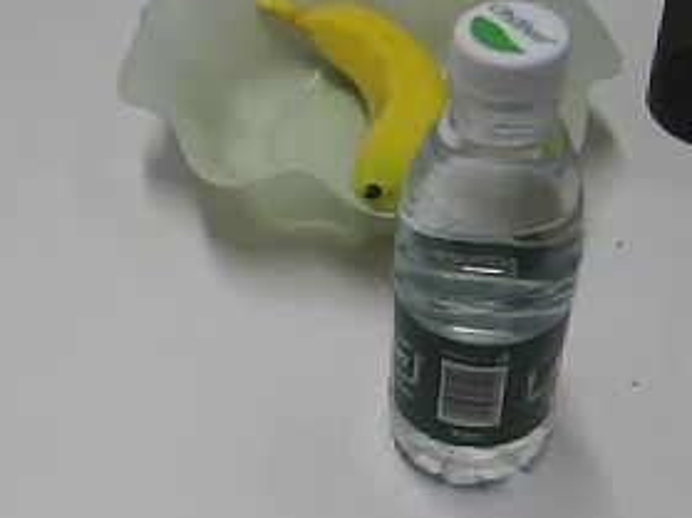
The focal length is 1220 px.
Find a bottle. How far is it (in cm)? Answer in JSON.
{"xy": [487, 249], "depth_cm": 35.3}
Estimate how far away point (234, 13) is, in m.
0.591
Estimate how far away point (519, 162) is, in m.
0.343
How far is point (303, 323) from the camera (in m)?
0.493
